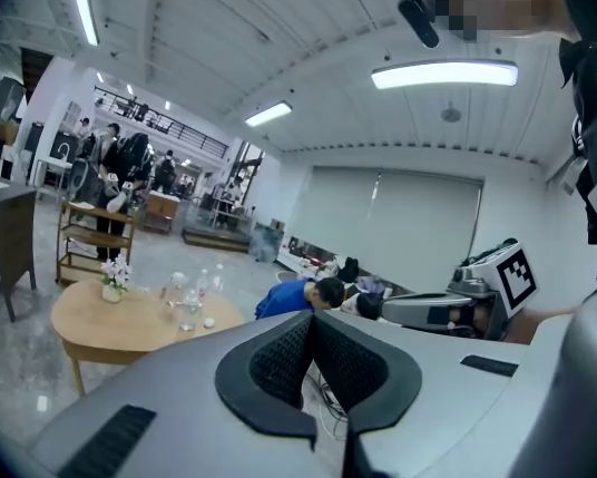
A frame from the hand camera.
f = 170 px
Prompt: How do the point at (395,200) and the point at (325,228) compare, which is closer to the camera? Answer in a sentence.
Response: It's the point at (395,200).

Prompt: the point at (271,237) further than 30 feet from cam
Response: No

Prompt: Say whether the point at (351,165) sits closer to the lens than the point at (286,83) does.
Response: No

